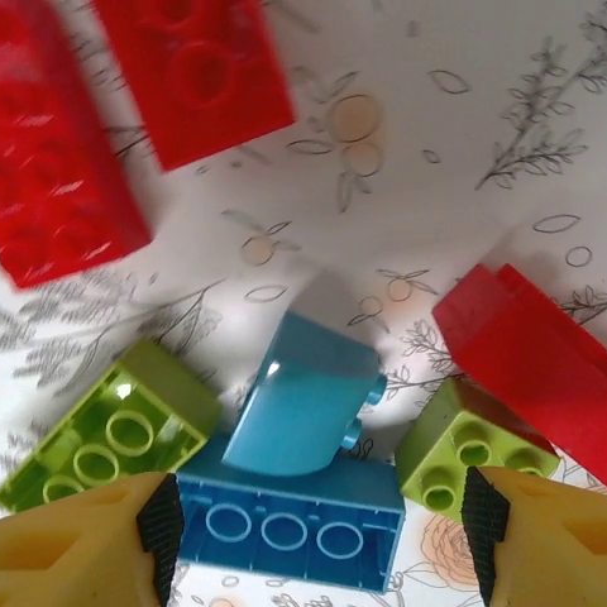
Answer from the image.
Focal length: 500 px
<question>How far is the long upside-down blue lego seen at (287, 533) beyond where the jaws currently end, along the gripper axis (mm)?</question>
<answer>Approximately 31 millimeters.</answer>
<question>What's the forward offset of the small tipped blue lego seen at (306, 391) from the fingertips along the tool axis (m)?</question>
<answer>About 0.029 meters along the axis.</answer>
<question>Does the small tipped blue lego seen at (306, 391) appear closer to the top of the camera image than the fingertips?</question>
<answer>Yes.</answer>
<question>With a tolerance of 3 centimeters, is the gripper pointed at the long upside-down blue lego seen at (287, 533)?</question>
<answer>No</answer>
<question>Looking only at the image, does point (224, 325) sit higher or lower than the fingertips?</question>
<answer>In the image, point (224, 325) appears higher than the fingertips.</answer>
